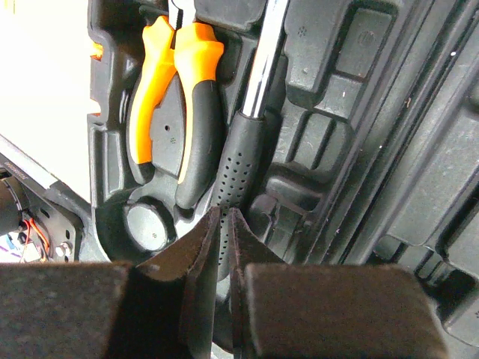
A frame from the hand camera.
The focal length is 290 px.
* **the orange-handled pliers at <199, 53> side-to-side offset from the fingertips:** left: 0.4 inches
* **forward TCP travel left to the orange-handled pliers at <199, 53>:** 1.7 inches
